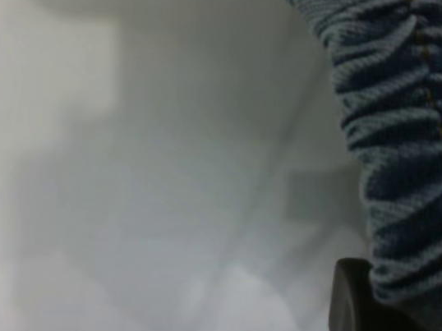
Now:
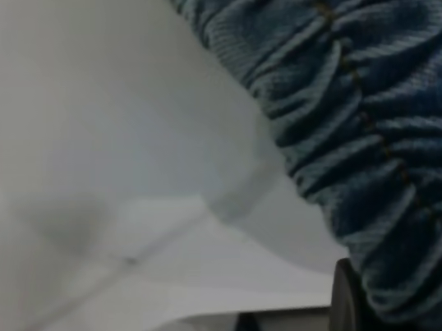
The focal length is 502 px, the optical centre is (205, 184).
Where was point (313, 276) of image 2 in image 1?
out of view
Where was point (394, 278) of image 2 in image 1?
on the gripper
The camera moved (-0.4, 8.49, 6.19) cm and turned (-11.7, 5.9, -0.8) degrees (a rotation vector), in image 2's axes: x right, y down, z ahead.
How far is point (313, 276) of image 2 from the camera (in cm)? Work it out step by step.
In image 1: out of view, so can't triangulate
Depth ≈ 26.1 cm
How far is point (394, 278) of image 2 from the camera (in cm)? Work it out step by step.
In image 1: it moves with the camera, so can't triangulate
Depth ≈ 10.4 cm
